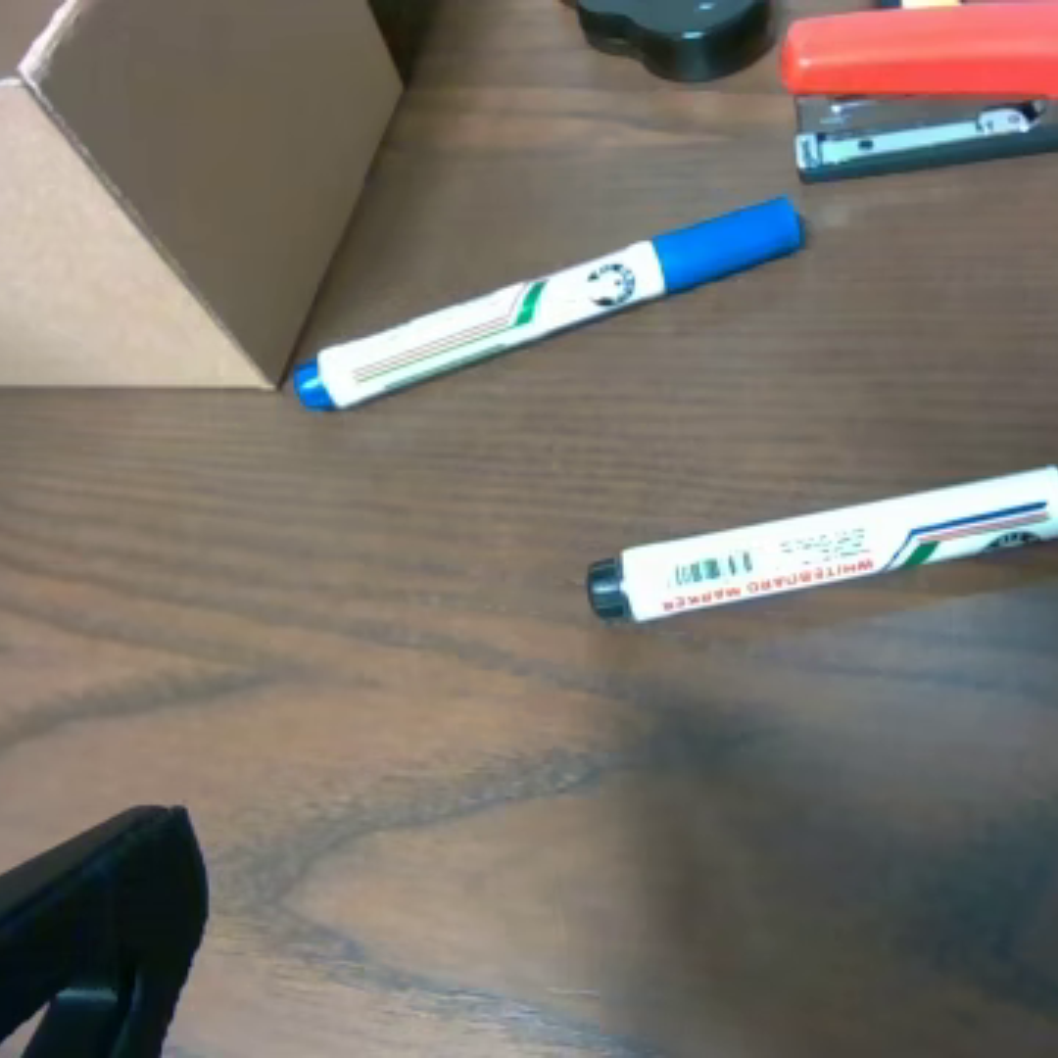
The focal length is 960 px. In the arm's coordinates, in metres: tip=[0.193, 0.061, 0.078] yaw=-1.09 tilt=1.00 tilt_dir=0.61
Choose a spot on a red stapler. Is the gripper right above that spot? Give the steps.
Red stapler: at (930, 86)
Going straight down, the gripper lands at: (735, 986)
Offset right in the picture ≈ 0.063 m
Offset up in the picture ≈ 0.204 m
Picture right, in the arm's axes = (cos(yaw), sin(yaw)) = (cos(-1.09), sin(-1.09)) = (0.462, -0.887)
Picture up, in the arm's axes = (-sin(yaw), cos(yaw)) = (0.887, 0.462)
Move = offset right × picture right + offset up × picture up = 0.063 × (0.462, -0.887) + 0.204 × (0.887, 0.462) = (0.210, 0.038) m
Target = tip + move = (0.193, 0.061) + (0.210, 0.038) = (0.403, 0.099) m
Length of the move = √(0.210² + 0.038²) = 0.213 m
Lined up (within 0.02 m)? 0.213 ≥ 0.02, so no
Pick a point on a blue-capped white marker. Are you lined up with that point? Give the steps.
Blue-capped white marker: at (695, 254)
Going straight down, the gripper lands at: (735, 986)
Offset right in the picture ≈ -0.001 m
Offset up in the picture ≈ 0.171 m
Picture right, in the arm's axes = (cos(yaw), sin(yaw)) = (cos(-1.09), sin(-1.09)) = (0.462, -0.887)
Picture up, in the arm's axes = (-sin(yaw), cos(yaw)) = (0.887, 0.462)
Move = offset right × picture right + offset up × picture up = -0.001 × (0.462, -0.887) + 0.171 × (0.887, 0.462) = (0.151, 0.080) m
Target = tip + move = (0.193, 0.061) + (0.151, 0.080) = (0.344, 0.141) m
Length of the move = √(0.151² + 0.080²) = 0.171 m
Lined up (within 0.02 m)? 0.171 ≥ 0.02, so no
